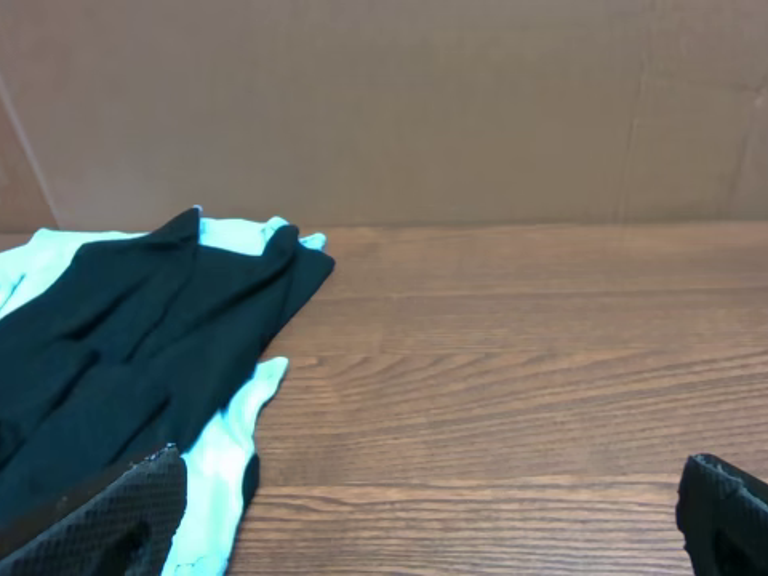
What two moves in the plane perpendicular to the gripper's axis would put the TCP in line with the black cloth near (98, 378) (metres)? left 0.211 / down 0.120
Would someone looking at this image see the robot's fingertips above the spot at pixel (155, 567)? yes
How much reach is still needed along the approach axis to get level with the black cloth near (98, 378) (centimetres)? 19.4
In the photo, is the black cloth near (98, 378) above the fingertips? yes
